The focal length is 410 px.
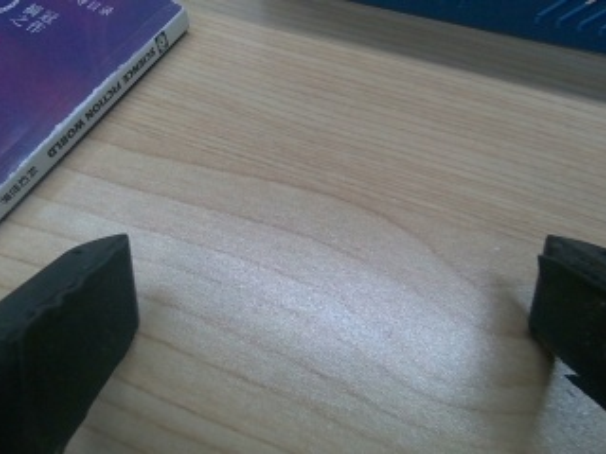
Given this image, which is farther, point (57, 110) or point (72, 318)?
point (57, 110)

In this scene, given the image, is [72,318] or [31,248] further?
[31,248]

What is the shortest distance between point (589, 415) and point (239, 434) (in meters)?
0.074

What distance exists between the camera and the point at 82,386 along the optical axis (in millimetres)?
65

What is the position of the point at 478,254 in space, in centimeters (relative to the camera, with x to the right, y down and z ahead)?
(4.4, 0.7, 10.4)

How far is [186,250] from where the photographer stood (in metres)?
0.104

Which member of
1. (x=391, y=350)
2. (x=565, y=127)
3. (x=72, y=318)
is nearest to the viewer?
(x=72, y=318)

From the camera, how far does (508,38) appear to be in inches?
5.48

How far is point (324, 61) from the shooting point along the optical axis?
13.4 cm

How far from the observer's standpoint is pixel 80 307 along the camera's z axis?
64 millimetres

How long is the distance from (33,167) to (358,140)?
90 millimetres

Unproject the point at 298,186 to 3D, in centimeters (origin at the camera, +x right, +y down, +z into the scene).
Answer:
(-0.1, -1.1, 11.3)

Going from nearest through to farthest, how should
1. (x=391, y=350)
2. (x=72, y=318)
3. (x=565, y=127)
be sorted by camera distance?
(x=72, y=318) → (x=391, y=350) → (x=565, y=127)

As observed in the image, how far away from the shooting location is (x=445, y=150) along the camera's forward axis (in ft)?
0.388

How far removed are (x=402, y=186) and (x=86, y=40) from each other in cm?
10.6

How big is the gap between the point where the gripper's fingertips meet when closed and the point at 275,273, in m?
0.018

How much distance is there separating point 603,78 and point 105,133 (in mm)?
155

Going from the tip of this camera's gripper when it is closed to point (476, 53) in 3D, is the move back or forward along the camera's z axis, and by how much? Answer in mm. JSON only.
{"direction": "forward", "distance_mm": 23}

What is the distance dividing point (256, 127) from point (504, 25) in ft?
0.300

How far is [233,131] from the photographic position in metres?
0.121

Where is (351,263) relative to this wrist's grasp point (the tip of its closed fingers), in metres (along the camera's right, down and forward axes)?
(0.005, 0.003, -0.010)

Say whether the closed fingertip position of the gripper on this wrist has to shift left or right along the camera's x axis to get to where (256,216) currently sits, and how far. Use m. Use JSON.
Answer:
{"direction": "left", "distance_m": 0.019}

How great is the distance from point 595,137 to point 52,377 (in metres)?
0.145

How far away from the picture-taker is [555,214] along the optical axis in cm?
10.9

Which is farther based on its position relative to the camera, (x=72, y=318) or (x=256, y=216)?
(x=256, y=216)

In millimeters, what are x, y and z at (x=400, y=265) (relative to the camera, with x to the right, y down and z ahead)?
(24, 10, 103)

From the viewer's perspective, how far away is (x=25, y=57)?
122 mm
